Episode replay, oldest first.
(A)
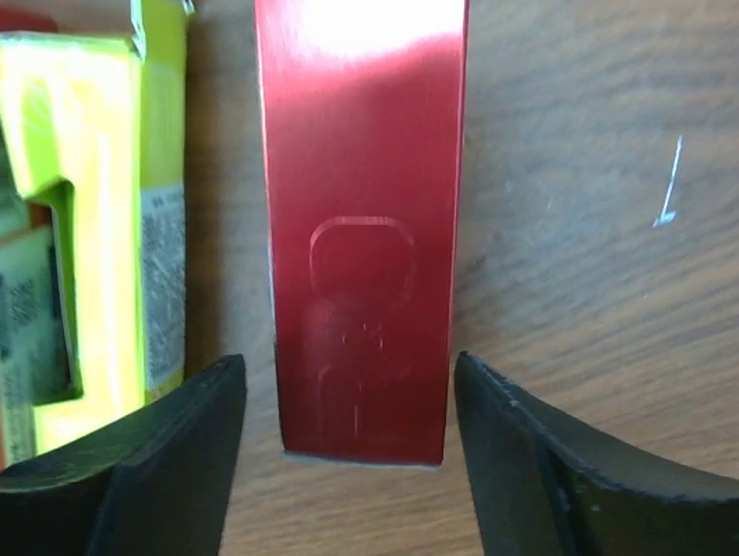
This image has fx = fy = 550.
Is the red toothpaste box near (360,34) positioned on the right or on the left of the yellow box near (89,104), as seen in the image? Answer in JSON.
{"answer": "right"}
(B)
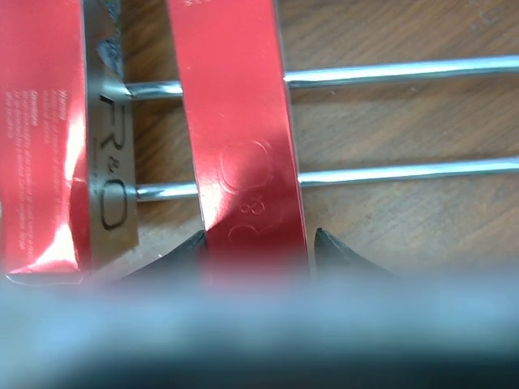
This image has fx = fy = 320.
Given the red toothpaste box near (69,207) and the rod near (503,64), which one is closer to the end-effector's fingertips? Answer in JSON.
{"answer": "red toothpaste box"}
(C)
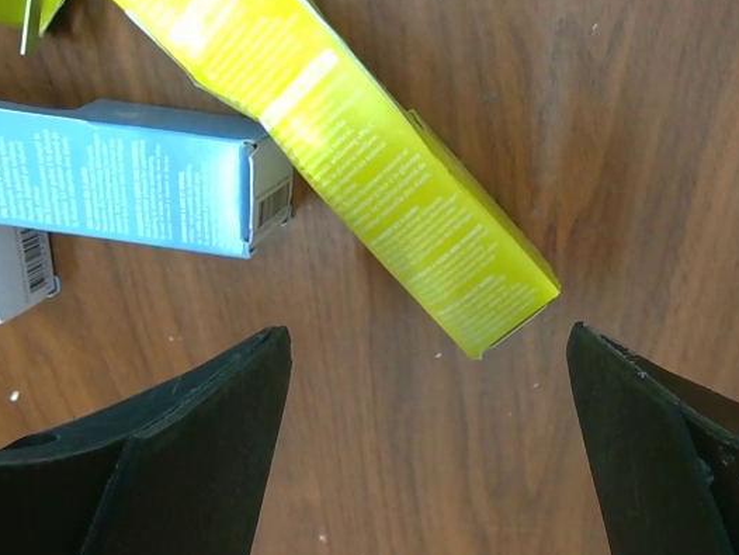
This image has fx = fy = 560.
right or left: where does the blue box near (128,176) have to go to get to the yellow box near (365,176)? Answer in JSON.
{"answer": "right"}
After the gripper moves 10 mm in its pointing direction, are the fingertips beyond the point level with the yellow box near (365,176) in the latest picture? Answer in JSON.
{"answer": false}
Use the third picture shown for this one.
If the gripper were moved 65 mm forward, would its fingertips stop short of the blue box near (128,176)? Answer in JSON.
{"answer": false}
